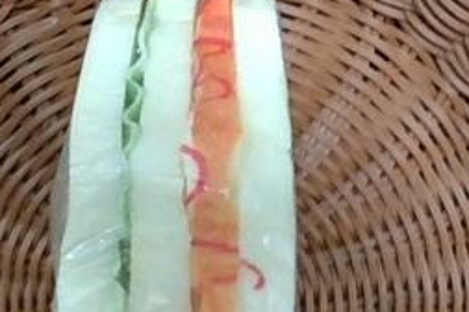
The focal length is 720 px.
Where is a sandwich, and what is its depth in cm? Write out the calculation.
Position in the image: (173, 294)
Opposite edges: (54, 299), (295, 299)
Apparent size = 295 - 54 = 241 px
Real size: about 4.9 cm
Distance = focal length * real size / apparent size = 720 * 4.9 / 241 = 14.6 cm
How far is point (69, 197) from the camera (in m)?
0.153
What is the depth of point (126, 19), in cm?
17.5
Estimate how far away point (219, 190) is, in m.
0.153
